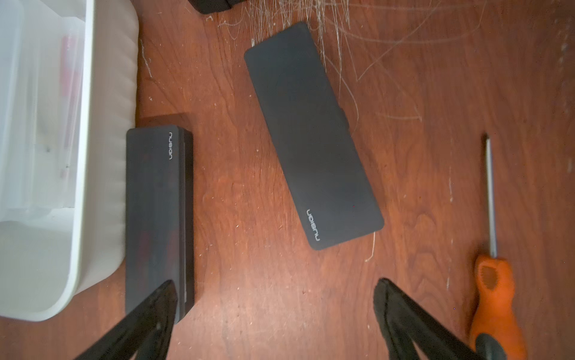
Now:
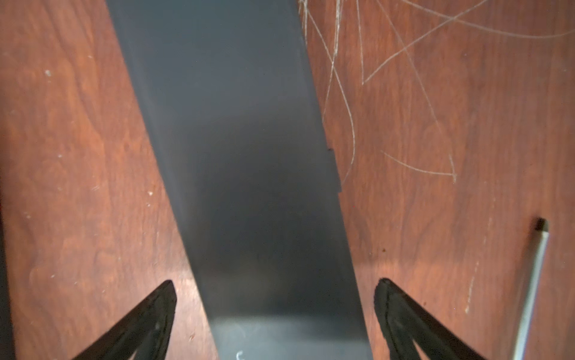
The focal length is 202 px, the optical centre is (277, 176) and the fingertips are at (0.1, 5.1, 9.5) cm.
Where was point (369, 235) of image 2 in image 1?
[375, 158]
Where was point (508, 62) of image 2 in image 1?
[437, 54]
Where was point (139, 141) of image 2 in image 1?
[252, 126]
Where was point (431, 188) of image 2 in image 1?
[407, 126]
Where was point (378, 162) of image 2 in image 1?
[372, 117]
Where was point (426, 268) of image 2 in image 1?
[415, 174]
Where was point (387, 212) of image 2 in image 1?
[383, 144]
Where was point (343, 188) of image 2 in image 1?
[355, 134]
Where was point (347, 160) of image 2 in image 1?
[354, 119]
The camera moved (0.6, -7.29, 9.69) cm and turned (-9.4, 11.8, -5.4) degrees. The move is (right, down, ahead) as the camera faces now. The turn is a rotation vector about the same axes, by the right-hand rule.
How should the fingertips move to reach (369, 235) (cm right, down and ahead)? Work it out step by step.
Match in image 1: (375, 158)
Lens distortion: small
With the camera's turn undone = (375, 158) rotated by (9.4, -11.8, 5.4) degrees = (332, 133)
Parallax in y = 133 - 235 = -102 px
Pixels from centre = 133 - 176 = -43 px
Depth = (focal length * move down - pixels from centre * move ahead) / parallax = (202 * (-7.29) - (-43) * 9.69) / (-102) = (-1472.58 - (-416.67)) / (-102) = -1055.91 / (-102) = 10.4 cm
Right of the camera: about 4.7 cm
Down from the camera: about 2.8 cm
From the fingertips = (right, down, depth) - fingertips = (4.7, 2.8, 10.4) - (0.1, 5.1, 9.5) = (4.6, -2.3, 0.9) cm
Is that point where the fingertips would close? no
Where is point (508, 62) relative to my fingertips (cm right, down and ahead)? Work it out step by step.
Match in image 1: (437, 54)
Lens distortion: small
With the camera's turn undone = (437, 54) rotated by (9.4, -11.8, 5.4) degrees = (402, 39)
Parallax in x = 402 - 508 = -106 px
Pixels from centre = 402 - 277 = 125 px
Depth = (focal length * move right - pixels from centre * move ahead) / parallax = (202 * 0.6 - 125 * 9.69) / (-106) = (121.2 - 1211.25) / (-106) = -1090.05 / (-106) = 10.3 cm
Right of the camera: about 11.8 cm
Down from the camera: about -5.4 cm
From the fingertips = (right, down, depth) - fingertips = (11.8, -5.4, 10.3) - (0.1, 5.1, 9.5) = (11.7, -10.5, 0.8) cm
Is that point where the fingertips would close? no
